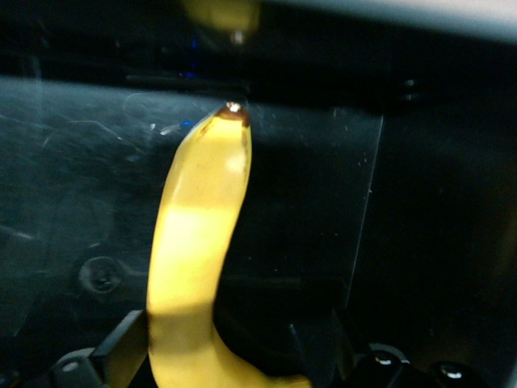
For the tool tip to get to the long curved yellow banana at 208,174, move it 1.3 cm to the left, 7.5 cm up and 2.0 cm back.
